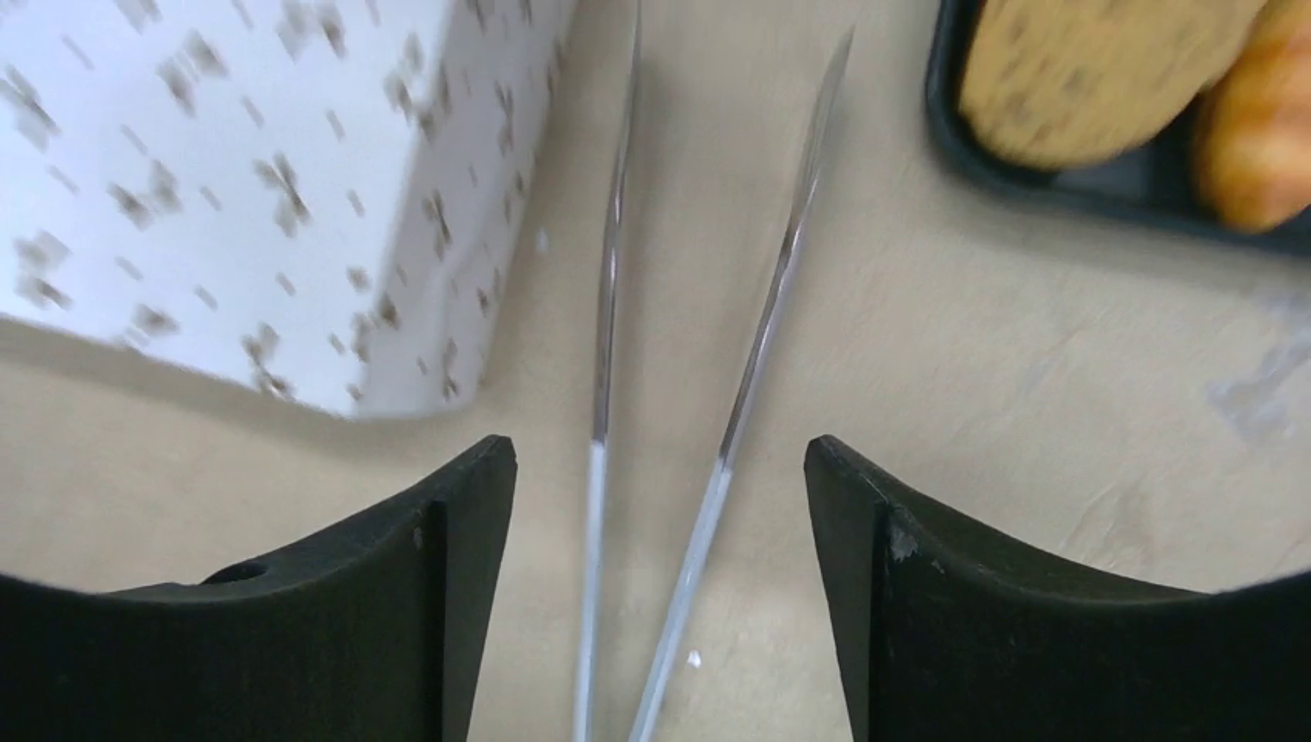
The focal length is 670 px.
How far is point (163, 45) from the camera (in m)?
0.170
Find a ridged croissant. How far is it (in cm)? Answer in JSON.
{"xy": [1254, 135], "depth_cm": 21.5}
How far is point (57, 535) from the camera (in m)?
0.247
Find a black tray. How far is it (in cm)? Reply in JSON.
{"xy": [1135, 189], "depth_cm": 23.9}
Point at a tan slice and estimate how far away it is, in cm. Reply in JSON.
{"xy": [1086, 68], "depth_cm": 21.1}
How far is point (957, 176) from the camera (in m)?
0.243
